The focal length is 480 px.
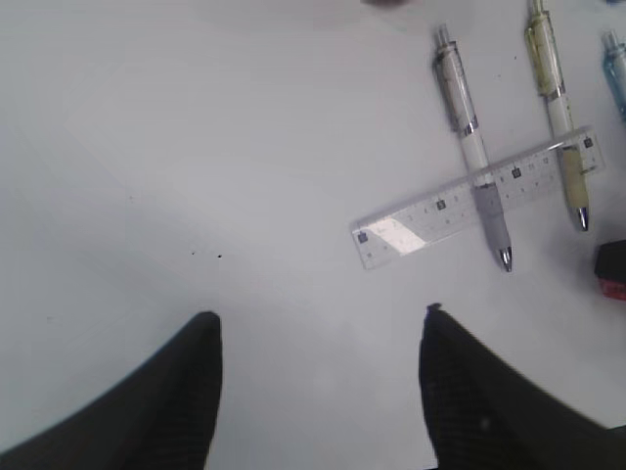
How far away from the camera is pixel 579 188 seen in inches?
11.67

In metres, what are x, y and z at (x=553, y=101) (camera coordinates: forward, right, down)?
(0.295, 0.146, -0.071)

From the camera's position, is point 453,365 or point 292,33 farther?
point 292,33

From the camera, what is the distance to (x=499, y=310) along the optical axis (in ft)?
0.957

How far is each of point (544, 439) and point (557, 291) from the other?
0.266 m

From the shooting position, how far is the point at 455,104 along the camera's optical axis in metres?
0.274

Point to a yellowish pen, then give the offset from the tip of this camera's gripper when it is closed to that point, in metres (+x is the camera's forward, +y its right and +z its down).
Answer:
(559, 109), offset (0.174, 0.147, -0.098)

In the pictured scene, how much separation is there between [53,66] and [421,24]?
190mm

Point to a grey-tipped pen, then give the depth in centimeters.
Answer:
(471, 147), 27.7 centimeters

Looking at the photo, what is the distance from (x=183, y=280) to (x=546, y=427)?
191mm

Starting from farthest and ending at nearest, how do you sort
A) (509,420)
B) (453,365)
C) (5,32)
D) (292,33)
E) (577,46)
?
(577,46) → (292,33) → (5,32) → (453,365) → (509,420)

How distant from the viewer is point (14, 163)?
0.213m

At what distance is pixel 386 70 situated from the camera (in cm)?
26.7

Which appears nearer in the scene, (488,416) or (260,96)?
(488,416)

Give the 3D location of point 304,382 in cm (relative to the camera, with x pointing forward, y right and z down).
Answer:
(25.5, -0.5, 8.6)

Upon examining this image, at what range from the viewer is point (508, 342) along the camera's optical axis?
294mm

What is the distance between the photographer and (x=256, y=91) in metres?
0.245

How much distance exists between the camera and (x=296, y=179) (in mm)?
252

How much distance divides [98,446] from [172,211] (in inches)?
6.90
